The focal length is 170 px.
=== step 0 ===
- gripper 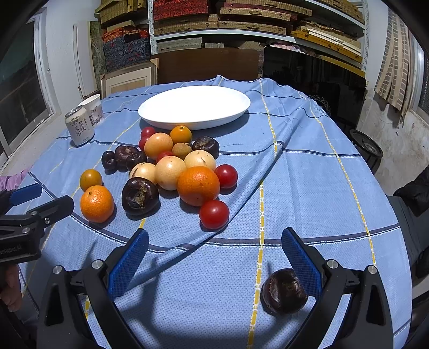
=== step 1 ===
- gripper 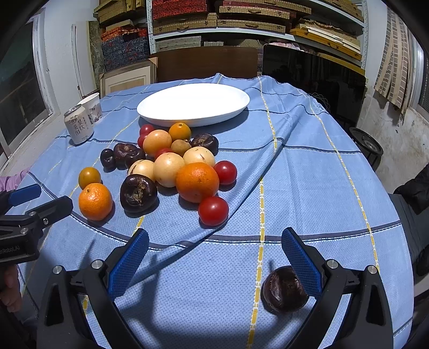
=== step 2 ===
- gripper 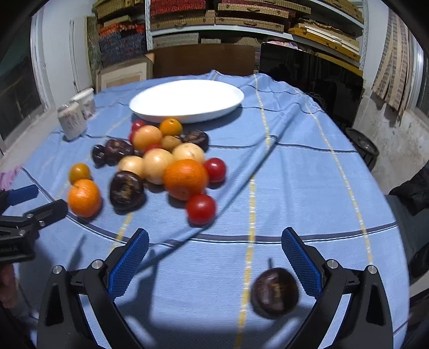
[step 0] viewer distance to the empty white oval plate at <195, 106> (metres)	0.384
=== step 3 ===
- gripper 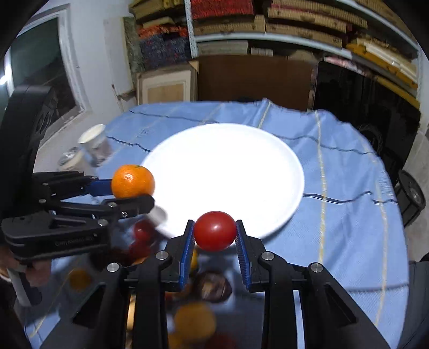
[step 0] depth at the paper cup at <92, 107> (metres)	0.324
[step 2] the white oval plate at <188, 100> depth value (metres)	0.366
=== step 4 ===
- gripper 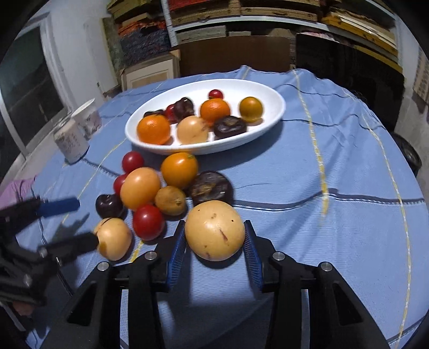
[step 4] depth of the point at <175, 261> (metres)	0.080
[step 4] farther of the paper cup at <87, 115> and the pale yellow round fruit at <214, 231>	paper cup
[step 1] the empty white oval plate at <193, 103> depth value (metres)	0.380
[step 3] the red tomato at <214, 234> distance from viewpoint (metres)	0.104
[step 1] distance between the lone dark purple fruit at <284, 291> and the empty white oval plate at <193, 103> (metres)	0.414
